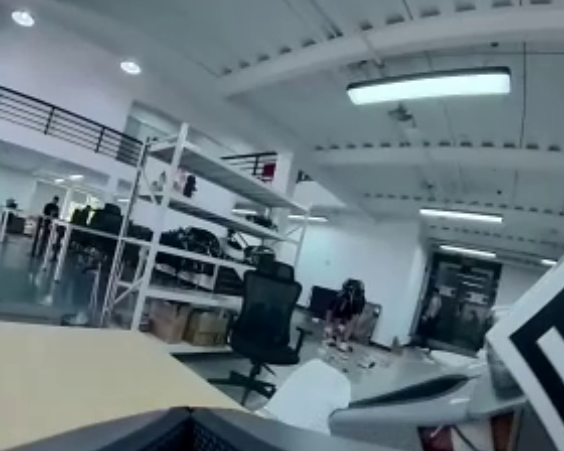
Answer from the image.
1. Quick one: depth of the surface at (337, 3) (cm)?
Approx. 195 cm
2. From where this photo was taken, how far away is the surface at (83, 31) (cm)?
Approx. 199 cm
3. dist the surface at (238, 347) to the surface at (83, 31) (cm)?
Approx. 285 cm
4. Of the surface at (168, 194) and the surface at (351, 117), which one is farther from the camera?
The surface at (351, 117)
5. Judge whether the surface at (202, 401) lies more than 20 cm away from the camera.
Yes
